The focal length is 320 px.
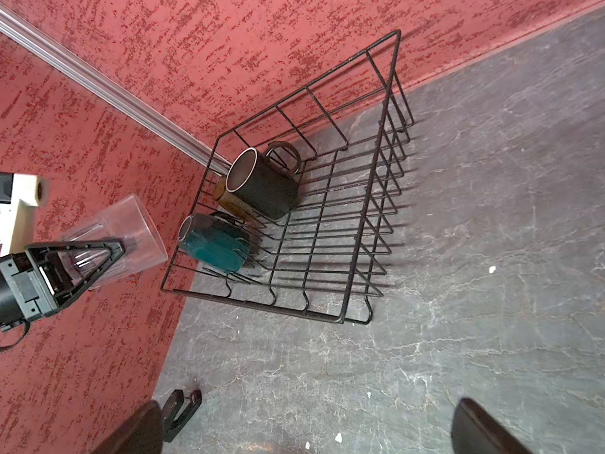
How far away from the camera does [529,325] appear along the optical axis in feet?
0.916

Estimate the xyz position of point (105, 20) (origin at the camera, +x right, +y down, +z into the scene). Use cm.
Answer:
(-35.1, -34.2, 58.0)

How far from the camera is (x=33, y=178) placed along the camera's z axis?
0.337m

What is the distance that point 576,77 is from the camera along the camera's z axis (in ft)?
1.120

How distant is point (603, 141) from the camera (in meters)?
0.300

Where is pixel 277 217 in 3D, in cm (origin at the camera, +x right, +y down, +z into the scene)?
(-4.4, -1.5, 56.7)

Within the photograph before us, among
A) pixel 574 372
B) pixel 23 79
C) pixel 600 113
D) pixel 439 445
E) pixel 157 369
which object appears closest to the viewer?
pixel 574 372

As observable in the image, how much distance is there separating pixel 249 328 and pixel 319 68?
0.435m

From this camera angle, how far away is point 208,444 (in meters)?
0.502

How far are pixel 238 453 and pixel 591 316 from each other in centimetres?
45.3

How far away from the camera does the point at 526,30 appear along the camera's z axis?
408 millimetres

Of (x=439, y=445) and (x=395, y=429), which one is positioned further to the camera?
(x=395, y=429)

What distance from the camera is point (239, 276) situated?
1.979 ft

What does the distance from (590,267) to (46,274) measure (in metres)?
0.491

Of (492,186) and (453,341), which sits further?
(492,186)

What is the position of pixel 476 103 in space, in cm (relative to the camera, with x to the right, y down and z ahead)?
(22.5, -14.8, 41.5)

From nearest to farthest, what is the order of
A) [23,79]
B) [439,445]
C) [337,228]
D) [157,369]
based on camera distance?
1. [439,445]
2. [337,228]
3. [23,79]
4. [157,369]

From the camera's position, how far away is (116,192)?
2.432 ft

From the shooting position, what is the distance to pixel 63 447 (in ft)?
2.056

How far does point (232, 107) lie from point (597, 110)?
0.609 m

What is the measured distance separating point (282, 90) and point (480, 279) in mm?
474

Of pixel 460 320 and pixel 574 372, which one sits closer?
pixel 574 372

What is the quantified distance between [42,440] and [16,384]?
0.119m
